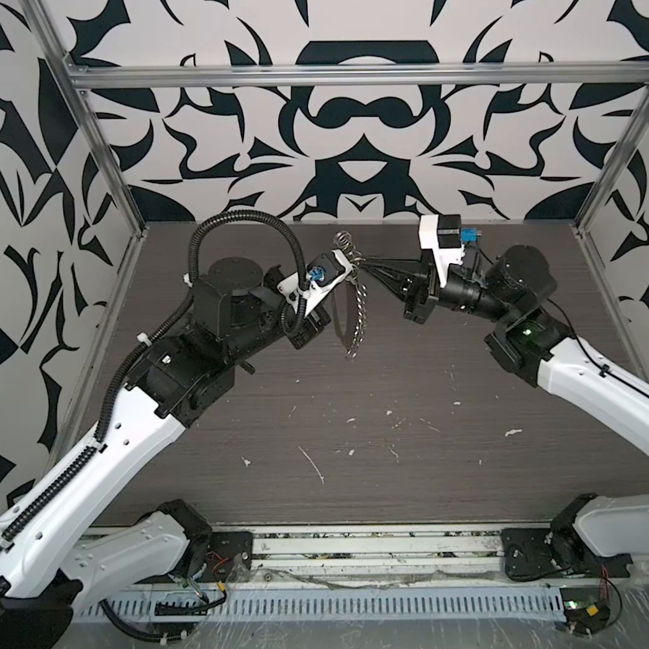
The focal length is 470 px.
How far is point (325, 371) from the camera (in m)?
0.96
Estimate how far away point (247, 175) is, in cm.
116.3
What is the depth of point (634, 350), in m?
1.05
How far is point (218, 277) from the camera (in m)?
0.48
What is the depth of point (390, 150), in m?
1.12
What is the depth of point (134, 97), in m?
1.00
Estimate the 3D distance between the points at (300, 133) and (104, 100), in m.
0.42
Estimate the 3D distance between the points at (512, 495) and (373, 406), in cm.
28.4
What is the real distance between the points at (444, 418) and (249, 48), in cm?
81.2
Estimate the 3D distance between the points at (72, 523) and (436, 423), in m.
0.65
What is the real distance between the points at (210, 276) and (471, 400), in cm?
64.0
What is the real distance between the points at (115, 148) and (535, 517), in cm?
114.6
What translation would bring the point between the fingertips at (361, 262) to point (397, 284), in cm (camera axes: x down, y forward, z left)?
2.9, 1.3, -4.8
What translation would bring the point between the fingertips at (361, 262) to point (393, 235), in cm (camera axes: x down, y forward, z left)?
-2.9, -8.3, -3.2
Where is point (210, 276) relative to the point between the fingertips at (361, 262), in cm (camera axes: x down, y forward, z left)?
1.7, -14.0, 16.0
